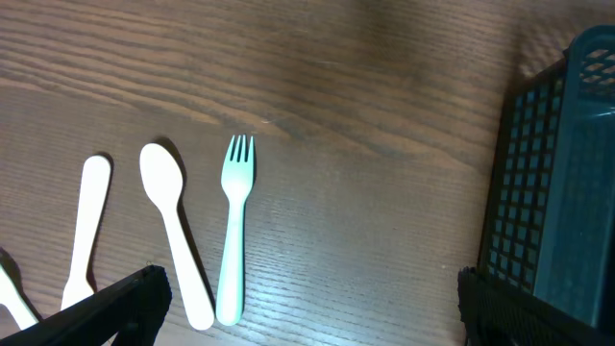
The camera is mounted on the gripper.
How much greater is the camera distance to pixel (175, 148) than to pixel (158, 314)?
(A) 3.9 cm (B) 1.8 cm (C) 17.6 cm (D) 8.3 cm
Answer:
(C) 17.6 cm
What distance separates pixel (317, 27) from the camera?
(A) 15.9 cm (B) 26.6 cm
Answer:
(B) 26.6 cm
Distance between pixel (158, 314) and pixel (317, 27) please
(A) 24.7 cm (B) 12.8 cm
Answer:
(A) 24.7 cm
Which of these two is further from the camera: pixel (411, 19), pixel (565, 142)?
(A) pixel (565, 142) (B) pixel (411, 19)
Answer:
(B) pixel (411, 19)
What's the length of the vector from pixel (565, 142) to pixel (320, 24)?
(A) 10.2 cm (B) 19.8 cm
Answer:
(B) 19.8 cm
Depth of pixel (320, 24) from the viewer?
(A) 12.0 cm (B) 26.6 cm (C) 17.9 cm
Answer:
(B) 26.6 cm
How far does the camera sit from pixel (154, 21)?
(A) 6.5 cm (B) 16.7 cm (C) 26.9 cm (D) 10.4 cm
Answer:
(C) 26.9 cm
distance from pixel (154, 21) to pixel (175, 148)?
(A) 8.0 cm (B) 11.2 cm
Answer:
(B) 11.2 cm
